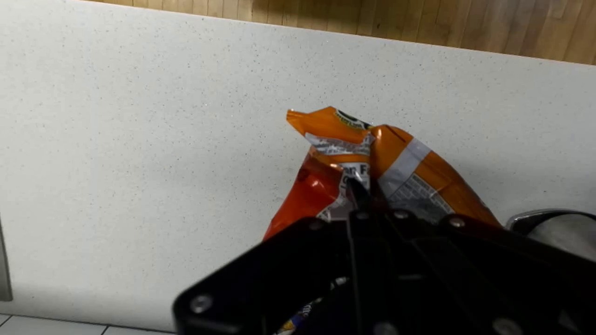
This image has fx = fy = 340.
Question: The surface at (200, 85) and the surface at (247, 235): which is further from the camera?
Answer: surface at (247, 235)

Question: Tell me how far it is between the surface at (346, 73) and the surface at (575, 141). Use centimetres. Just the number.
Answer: 40.3

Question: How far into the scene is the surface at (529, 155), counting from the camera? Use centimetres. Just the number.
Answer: 57.9

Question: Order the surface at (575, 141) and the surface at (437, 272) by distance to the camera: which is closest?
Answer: surface at (437, 272)

